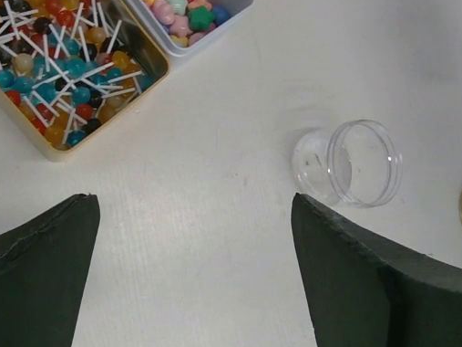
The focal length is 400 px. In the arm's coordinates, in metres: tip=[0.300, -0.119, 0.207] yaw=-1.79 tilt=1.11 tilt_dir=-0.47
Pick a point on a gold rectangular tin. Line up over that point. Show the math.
Gold rectangular tin: pixel (56, 154)
Spot straight below the gripper: (90, 213)
Gap right in the picture: about -0.033 m
Gap up in the picture: about 0.041 m
Picture right, in the arm's axes = (cos(yaw), sin(yaw)) = (cos(-1.79), sin(-1.79)) = (-0.217, -0.976)
Picture up, in the arm's axes = (-sin(yaw), cos(yaw)) = (0.976, -0.217)
Move = gap right * picture right + gap up * picture up = -0.033 * (-0.217, -0.976) + 0.041 * (0.976, -0.217) = (0.047, 0.023) m
New position = tip + move = (0.300, -0.119) + (0.047, 0.023) = (0.347, -0.096) m
Distance to move = sqrt(0.047^2 + 0.023^2) = 0.052 m
Lined up already (within 0.02 m)? 0.052 >= 0.02, so no
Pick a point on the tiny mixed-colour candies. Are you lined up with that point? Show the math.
Tiny mixed-colour candies: pixel (24, 32)
Spot straight below the gripper: (90, 213)
Gap right in the picture: about -0.061 m
Gap up in the picture: about 0.135 m
Picture right, in the arm's axes = (cos(yaw), sin(yaw)) = (cos(-1.79), sin(-1.79)) = (-0.217, -0.976)
Picture up, in the arm's axes = (-sin(yaw), cos(yaw)) = (0.976, -0.217)
Move = gap right * picture right + gap up * picture up = -0.061 * (-0.217, -0.976) + 0.135 * (0.976, -0.217) = (0.145, 0.030) m
New position = tip + move = (0.300, -0.119) + (0.145, 0.030) = (0.445, -0.089) m
Distance to move = sqrt(0.145^2 + 0.030^2) = 0.148 m
Lined up (within 0.02 m)? 0.148 >= 0.02, so no
